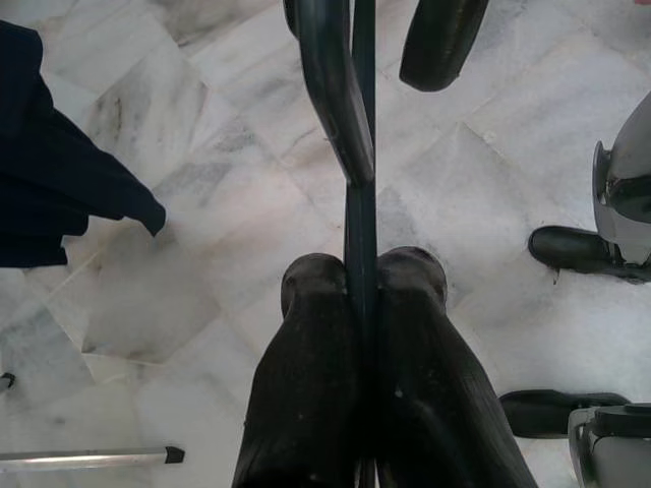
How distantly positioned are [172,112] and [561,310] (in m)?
0.877

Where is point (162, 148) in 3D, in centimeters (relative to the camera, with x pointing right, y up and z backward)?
(-37.9, 22.7, -91.9)

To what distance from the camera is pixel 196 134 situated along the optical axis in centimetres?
90.4

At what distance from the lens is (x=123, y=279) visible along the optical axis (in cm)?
88.2

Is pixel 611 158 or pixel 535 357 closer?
pixel 611 158

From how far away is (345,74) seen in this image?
6.5 centimetres

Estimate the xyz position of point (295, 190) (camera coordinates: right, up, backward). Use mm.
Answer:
(-70, 117, -817)

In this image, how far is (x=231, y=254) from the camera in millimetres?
827

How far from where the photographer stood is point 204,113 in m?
0.909

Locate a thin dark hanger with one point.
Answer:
(361, 202)

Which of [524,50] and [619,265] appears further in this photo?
[524,50]

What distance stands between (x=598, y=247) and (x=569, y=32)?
418 mm

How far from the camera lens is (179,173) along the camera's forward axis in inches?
35.25

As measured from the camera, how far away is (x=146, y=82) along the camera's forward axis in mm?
966

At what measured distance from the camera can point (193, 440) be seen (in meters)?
0.769

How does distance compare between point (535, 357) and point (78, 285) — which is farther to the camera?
point (78, 285)

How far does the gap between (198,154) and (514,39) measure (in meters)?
0.669

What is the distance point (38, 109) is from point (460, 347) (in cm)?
48.4
